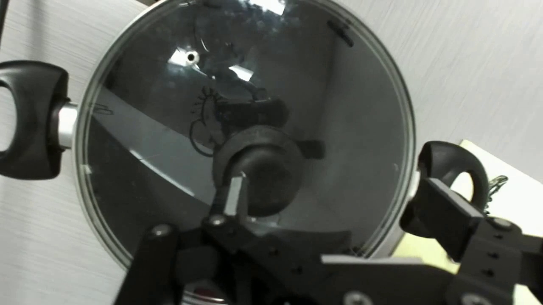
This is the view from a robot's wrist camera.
Please give distance of the side handle located at [32, 118] from point [90, 291]. Use cm. Return JSON.
Answer:
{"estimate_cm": 23.7}
Estimate depth: the side handle located at [32, 118]. Use cm. Return JSON.
Answer:
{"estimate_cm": 20.7}
Distance of point [490, 34] from the lens in cm? Return JSON.
Answer:
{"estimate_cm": 34.5}
the depth at point [40, 98] in cm? Return JSON.
Answer:
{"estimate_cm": 20.6}
Taking point [82, 66] as the closer one, how much farther is point [90, 291] in cm? Return JSON.
Answer:
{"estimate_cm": 5.5}
Please report the distance between the lens and point [481, 159]. Use cm. Return JSON.
Answer:
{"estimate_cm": 36.9}
From where this photo was taken, how far away is point [32, 253] in cm? Return JSON.
Answer:
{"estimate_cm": 33.7}
